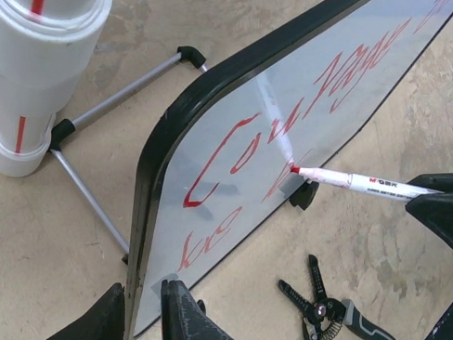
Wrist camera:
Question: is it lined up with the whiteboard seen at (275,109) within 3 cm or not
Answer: no

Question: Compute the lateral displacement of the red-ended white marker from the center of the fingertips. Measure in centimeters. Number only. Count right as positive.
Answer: 12.0

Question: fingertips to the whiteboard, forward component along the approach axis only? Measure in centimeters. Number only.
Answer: 2.7

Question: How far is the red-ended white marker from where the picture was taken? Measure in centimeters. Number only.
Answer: 22.4

